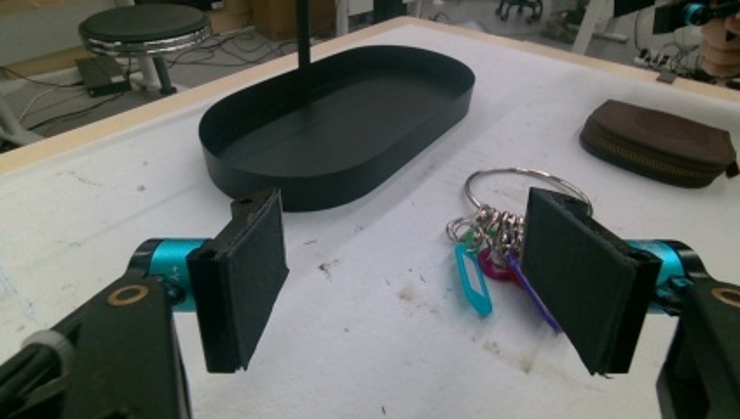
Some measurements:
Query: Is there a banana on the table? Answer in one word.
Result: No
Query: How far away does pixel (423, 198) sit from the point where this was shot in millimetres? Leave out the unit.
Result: 279
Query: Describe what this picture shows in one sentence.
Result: Two black gripper jaws are above a white tabletop that holds a black oval tray, a large metal ring with colourful tags, and a brown zippered pouch.
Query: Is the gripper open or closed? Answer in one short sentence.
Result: The gripper is open.
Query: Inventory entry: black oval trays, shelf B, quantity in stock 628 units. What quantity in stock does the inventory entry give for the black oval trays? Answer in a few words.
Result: 628 units
